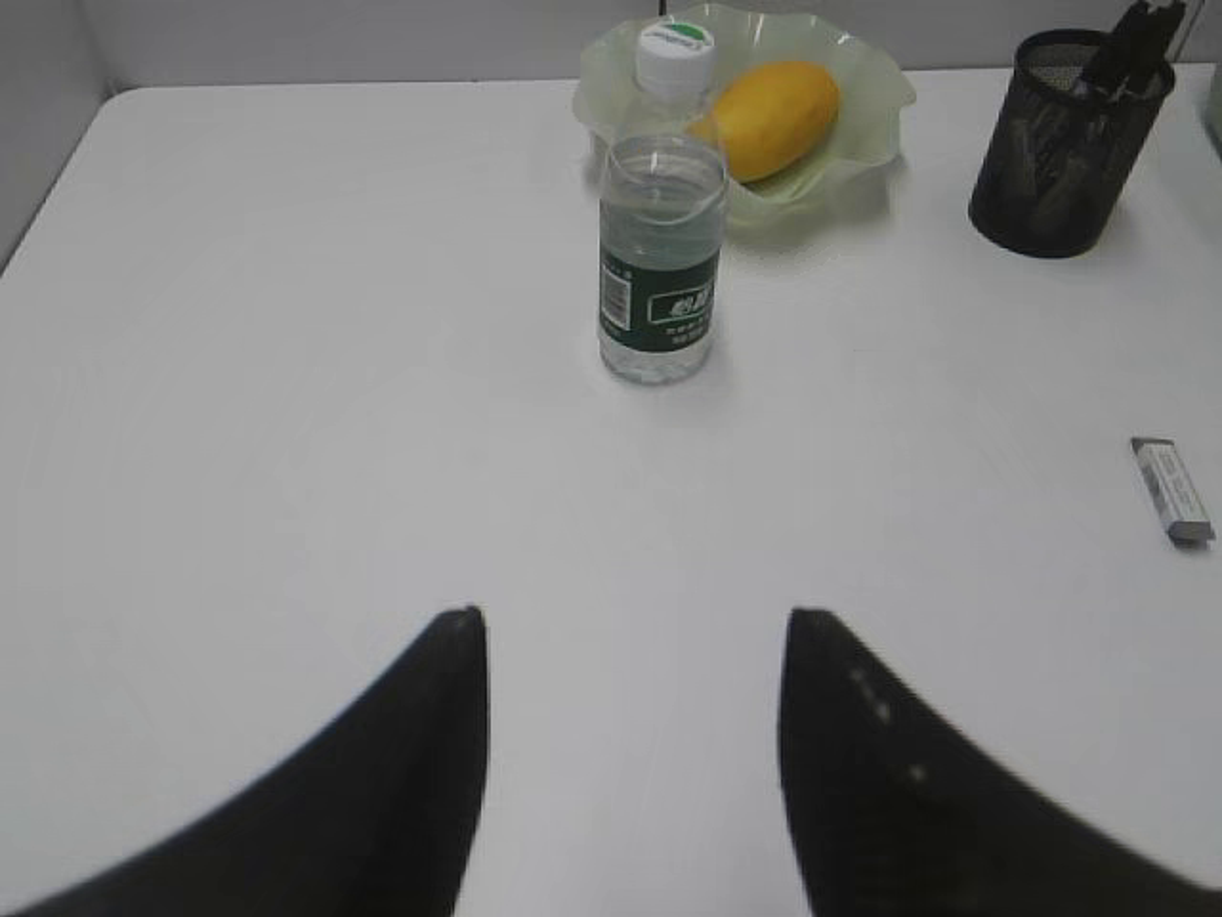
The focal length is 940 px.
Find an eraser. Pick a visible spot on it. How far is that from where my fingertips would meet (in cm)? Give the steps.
Where the fingertips would meet: at (632, 701), depth ≈ 12.0 cm
Eraser: at (1169, 490), depth ≈ 43.1 cm
Ahead = object depth - fingertip depth = 43.1 - 12.0 = 31.1 cm
Right of the fingertips ≈ 25.1 cm
Down from the fingertips ≈ -0.6 cm
Straight-line distance = sqrt(ahead^2 + right^2 + down^2) = sqrt(31.1^2 + 25.1^2 + (-0.6)^2) = 40.0 cm
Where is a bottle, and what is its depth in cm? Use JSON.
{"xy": [663, 251], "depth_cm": 42.1}
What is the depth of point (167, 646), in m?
0.38
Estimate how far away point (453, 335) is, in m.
0.51
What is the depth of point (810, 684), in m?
0.10
